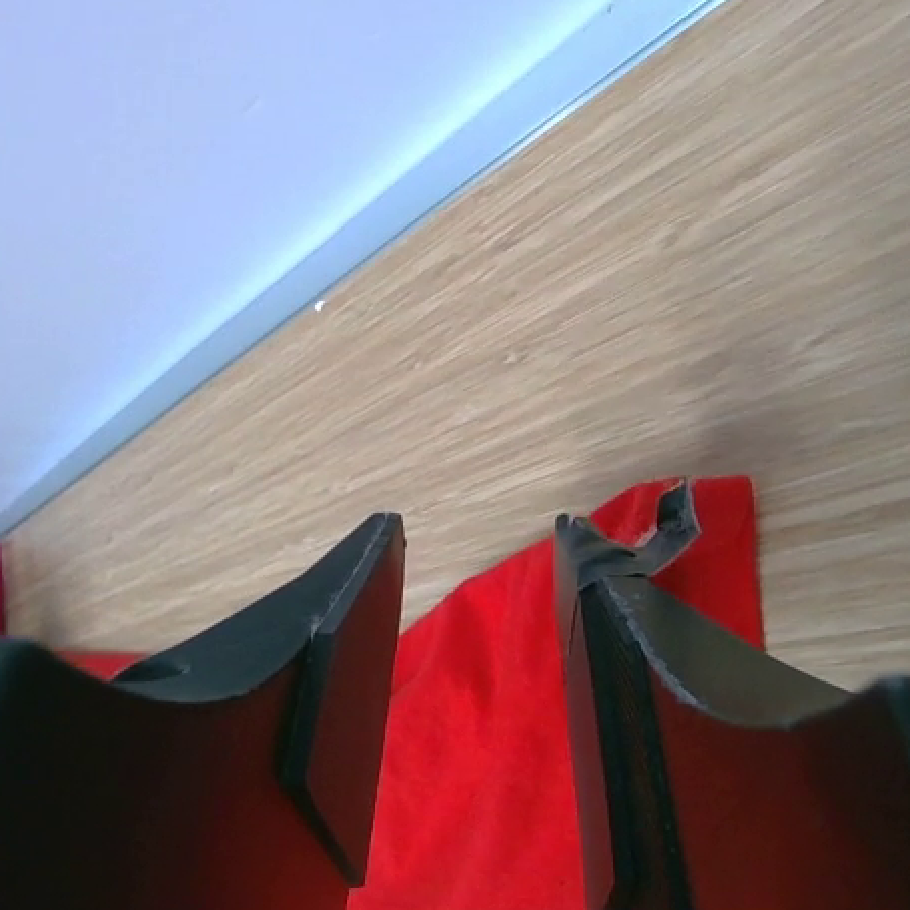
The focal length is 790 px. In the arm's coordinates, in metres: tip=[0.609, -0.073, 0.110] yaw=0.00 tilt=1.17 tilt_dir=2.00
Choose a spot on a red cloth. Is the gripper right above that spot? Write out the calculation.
Red cloth: at (476, 844)
Where the gripper would land: (687, 538)
Error right in the image ≈ -0.083 m
Error up in the image ≈ -0.101 m
Image right, in the arm's axes = (cos(yaw), sin(yaw)) = (cos(0.00), sin(0.00)) = (1.000, 0.000)
Image up, in the arm's axes = (-sin(yaw), cos(yaw)) = (0.000, 1.000)
Move = error right × image right + error up × image up = -0.083 × (1.000, 0.000) + (-0.101) × (0.000, 1.000) = (-0.083, -0.101) m
Goal = tip + move = (0.609, -0.073) + (-0.083, -0.101) = (0.526, -0.174) m
Length of the move = √((-0.083)² + (-0.101)²) = 0.131 m
Lined up (within 0.02 m)? 0.131 ≥ 0.02, so no
